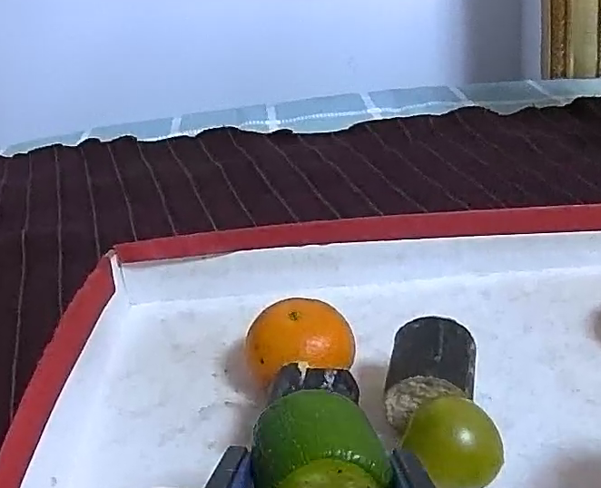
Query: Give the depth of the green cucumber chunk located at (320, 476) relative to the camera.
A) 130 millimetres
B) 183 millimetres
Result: A
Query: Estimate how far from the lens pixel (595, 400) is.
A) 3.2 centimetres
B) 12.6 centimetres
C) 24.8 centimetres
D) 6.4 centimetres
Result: C
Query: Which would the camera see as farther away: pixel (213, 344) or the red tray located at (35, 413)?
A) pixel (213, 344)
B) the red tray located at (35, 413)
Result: A
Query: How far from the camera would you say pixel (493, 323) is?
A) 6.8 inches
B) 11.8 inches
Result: B
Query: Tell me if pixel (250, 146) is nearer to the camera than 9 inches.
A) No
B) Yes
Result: A
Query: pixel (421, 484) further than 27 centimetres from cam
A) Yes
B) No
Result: B
